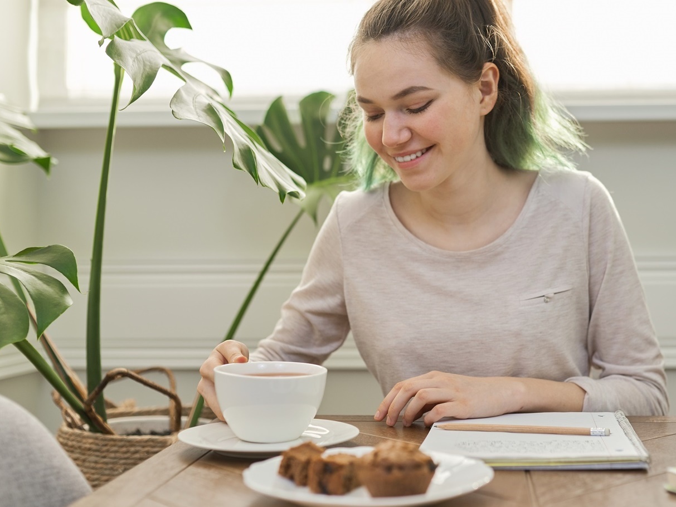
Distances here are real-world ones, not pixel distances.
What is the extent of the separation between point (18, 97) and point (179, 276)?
586 mm

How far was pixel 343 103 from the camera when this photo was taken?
1.84 metres

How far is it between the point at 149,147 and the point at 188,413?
2.32ft

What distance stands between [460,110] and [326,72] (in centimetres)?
80

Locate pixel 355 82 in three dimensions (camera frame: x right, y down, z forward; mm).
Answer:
(27, -263, 1187)

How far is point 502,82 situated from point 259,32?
830 mm

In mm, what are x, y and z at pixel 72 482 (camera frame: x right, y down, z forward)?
(-257, 222, 761)

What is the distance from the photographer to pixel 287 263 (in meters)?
1.91

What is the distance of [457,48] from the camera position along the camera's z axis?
1192mm

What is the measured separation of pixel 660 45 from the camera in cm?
180

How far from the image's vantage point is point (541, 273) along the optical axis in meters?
1.24

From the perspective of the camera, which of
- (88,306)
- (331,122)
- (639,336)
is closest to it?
(639,336)

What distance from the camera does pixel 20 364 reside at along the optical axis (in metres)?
1.92

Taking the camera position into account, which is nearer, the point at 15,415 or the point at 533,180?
the point at 15,415

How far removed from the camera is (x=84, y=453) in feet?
4.44

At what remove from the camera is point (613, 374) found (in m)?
1.18

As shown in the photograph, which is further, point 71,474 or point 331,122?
point 331,122

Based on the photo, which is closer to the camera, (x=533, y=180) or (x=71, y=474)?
(x=71, y=474)

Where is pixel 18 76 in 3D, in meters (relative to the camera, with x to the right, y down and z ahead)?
(-0.78, -0.43, 1.93)

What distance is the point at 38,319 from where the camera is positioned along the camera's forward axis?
2.96 feet

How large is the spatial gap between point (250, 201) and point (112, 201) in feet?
1.16

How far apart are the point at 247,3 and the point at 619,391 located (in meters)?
1.34

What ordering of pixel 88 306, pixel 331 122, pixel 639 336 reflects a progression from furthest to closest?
pixel 331 122 > pixel 88 306 > pixel 639 336
